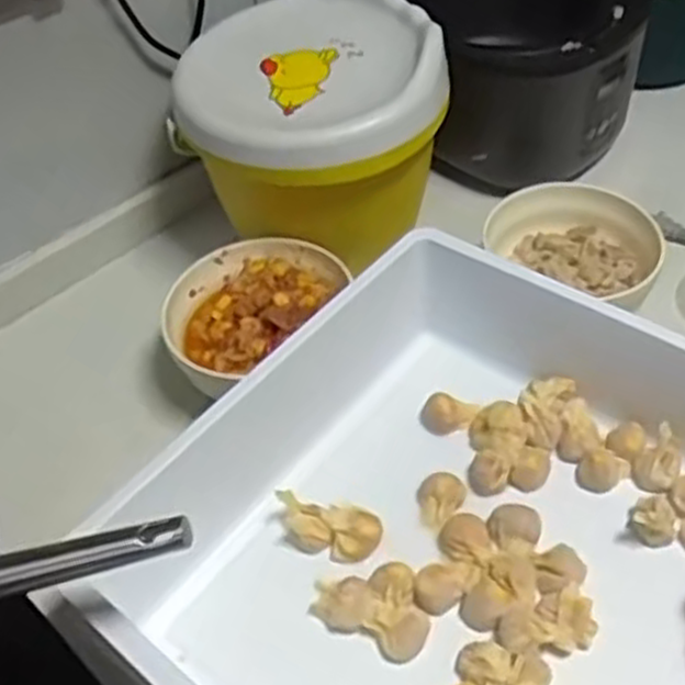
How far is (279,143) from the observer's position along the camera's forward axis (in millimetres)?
667

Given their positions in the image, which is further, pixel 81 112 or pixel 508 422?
pixel 81 112

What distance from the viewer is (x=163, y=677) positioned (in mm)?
477

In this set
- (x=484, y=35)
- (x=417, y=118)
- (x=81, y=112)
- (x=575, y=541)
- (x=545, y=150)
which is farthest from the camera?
(x=484, y=35)

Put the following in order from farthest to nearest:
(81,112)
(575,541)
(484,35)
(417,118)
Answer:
(484,35), (81,112), (417,118), (575,541)

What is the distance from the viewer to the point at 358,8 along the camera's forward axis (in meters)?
0.77

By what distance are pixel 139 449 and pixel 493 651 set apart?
33.3 centimetres

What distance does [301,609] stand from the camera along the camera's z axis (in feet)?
2.34

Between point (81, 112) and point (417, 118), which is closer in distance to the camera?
point (417, 118)

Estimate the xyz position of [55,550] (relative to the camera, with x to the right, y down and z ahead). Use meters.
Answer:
(-0.140, 0.101, 0.453)

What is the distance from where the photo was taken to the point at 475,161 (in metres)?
0.87

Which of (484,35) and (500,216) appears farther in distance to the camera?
(484,35)

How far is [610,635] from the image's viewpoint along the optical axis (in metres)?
0.57

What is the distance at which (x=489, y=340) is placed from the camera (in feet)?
2.36

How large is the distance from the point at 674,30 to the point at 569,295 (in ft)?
1.70

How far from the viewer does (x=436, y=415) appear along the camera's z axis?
2.242ft

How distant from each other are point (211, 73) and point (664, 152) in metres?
0.50

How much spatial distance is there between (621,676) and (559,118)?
0.51 m

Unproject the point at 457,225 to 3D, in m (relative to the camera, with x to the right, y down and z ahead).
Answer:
(0.129, -0.132, 0.946)

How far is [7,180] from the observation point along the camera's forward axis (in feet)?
2.56

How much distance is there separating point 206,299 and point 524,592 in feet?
1.14

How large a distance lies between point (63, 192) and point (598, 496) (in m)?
0.54

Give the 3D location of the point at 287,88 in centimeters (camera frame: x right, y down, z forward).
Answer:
(-4.8, -21.8, 72.2)
